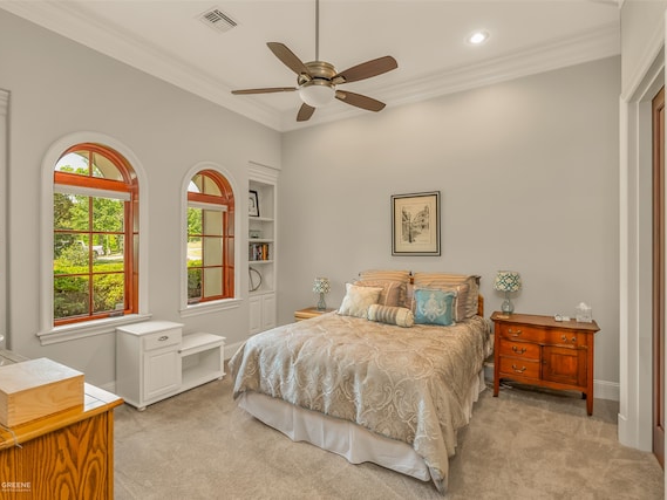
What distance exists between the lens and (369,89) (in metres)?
4.34

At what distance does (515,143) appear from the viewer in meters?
3.78

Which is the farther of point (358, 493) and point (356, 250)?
point (356, 250)

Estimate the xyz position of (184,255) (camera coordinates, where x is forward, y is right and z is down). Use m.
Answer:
(3.95, -1.61, 0.06)

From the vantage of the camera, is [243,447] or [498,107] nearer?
[243,447]

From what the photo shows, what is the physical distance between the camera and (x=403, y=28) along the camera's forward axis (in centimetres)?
325

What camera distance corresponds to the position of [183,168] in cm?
395

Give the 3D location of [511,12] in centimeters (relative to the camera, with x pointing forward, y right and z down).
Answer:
(306, 144, -193)

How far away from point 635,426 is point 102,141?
4.65m

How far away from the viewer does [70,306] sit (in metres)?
3.20

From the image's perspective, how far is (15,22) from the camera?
2.66 meters

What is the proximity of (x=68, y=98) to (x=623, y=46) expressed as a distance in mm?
4280

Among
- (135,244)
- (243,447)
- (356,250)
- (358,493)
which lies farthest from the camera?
(356,250)

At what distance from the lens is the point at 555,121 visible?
361cm

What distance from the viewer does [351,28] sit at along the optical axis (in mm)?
3224

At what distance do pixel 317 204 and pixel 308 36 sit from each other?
6.99 ft

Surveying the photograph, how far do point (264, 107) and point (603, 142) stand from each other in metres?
3.76

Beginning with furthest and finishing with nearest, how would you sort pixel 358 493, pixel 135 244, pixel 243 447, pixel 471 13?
pixel 135 244 > pixel 471 13 > pixel 243 447 > pixel 358 493

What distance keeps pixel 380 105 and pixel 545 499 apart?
109 inches

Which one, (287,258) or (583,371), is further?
(287,258)

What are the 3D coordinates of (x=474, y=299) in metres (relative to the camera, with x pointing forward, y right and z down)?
(3.71, 1.38, 0.49)

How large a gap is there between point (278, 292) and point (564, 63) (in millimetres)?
4205

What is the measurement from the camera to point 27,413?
1080 mm
